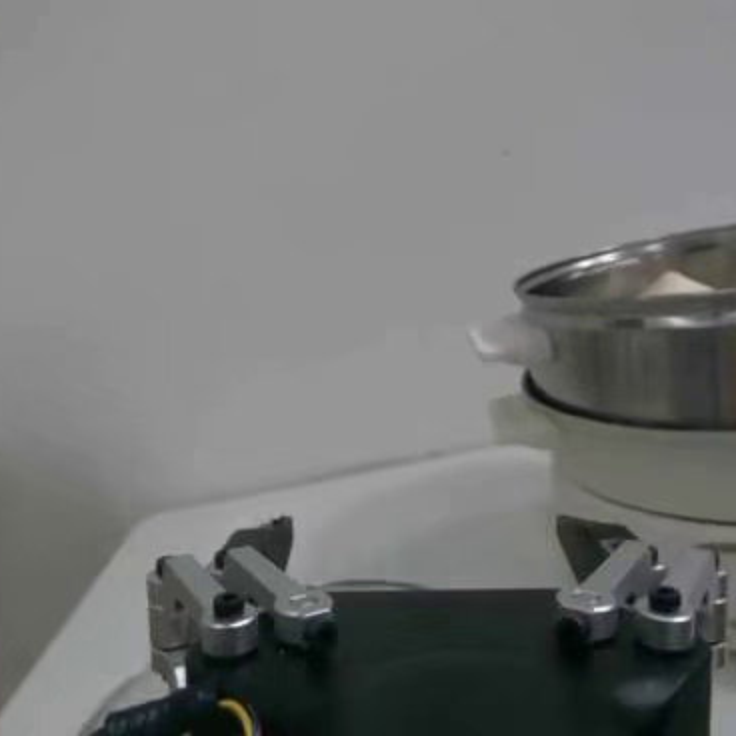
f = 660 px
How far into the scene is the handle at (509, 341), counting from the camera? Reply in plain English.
Somewhere near 42.6 centimetres.
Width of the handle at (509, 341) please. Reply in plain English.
4.6 centimetres
